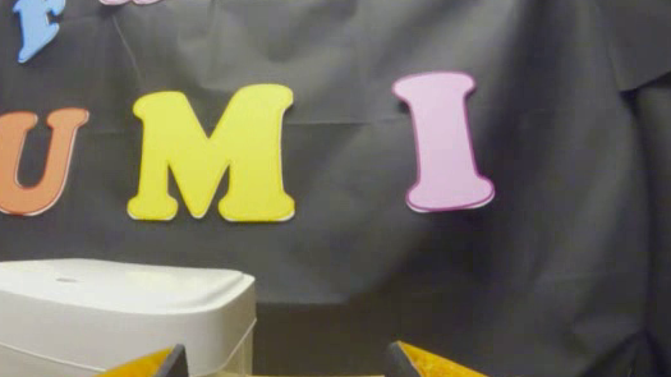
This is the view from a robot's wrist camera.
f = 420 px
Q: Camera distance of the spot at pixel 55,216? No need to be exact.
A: 29 inches
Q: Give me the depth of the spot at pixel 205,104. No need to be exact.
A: 31 inches
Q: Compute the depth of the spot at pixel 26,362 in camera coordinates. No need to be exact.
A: 7 inches
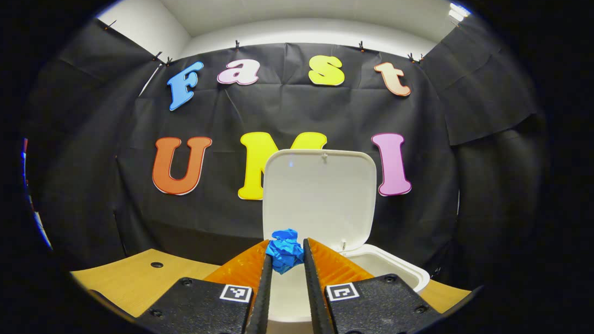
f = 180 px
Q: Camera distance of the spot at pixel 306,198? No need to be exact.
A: 10 inches
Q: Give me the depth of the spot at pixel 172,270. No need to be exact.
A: 16 inches
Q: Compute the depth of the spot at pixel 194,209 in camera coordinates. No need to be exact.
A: 23 inches
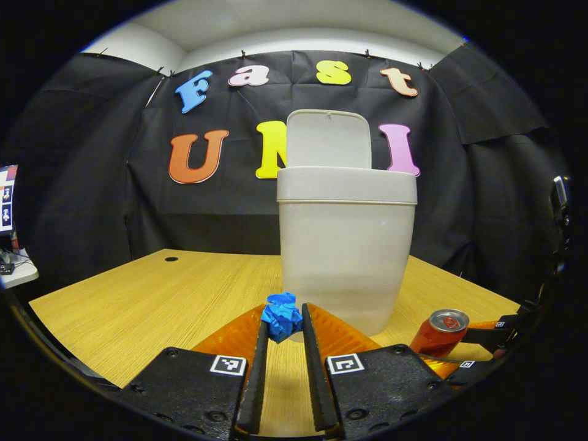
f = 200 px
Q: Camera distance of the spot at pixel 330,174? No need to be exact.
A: 8 inches
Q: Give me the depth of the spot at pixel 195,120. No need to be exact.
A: 29 inches
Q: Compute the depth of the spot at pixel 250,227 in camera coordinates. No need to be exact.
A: 30 inches
